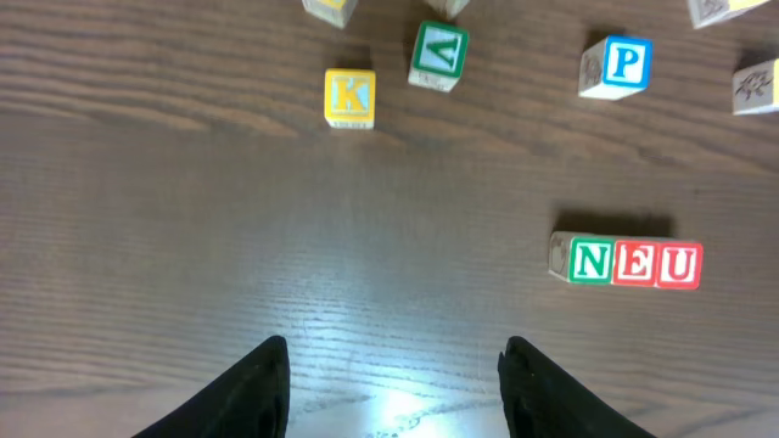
A tight bounding box around the block at [615, 73] must grow to also include the wooden cube at [349, 84]. Which side edge has to be pushed outward, the right or left one?
left

A lid slides in horizontally and hides the block at [615, 73] only after hiding the wooden cube at [349, 84]. From which side of the image does it enter: left or right?
left

